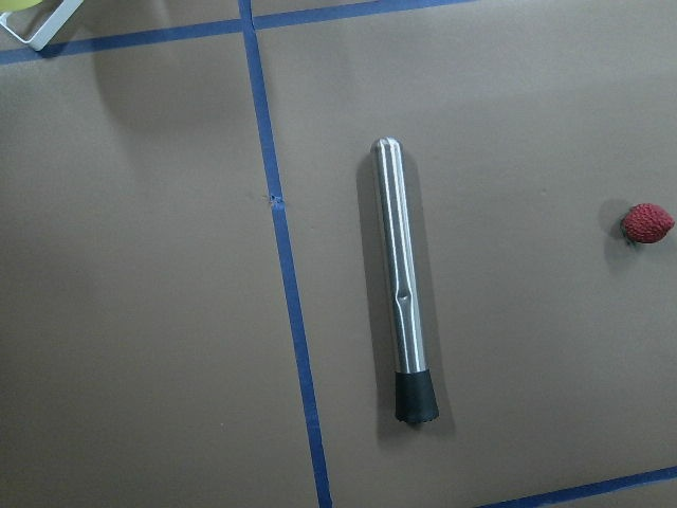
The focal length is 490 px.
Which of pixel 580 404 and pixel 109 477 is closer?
pixel 109 477

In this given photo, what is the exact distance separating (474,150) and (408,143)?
0.169 ft

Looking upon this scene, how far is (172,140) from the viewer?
365mm

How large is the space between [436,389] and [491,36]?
10.90 inches

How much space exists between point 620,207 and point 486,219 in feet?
0.359

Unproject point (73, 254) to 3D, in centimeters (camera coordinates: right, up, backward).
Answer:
(-19.4, 0.2, -35.9)

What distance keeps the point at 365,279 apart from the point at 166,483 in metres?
0.211

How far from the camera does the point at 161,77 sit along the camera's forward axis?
1.194 feet

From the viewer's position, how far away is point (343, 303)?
37.3 centimetres

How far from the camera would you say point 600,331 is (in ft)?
1.271

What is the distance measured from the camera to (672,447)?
0.392m

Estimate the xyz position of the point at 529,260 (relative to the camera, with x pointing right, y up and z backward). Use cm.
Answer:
(14.8, -0.3, -38.4)

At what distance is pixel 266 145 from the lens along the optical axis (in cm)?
36.9

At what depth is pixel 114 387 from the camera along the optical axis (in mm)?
361

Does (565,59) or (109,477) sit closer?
(109,477)

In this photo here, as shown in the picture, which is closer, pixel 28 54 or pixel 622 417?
pixel 28 54

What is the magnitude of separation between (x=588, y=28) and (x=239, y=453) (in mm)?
426

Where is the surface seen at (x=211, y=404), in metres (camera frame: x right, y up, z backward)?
(-0.095, -0.110, -0.366)

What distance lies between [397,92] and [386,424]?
0.833 feet

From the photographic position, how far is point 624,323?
1.276 feet

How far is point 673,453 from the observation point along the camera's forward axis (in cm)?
39.2
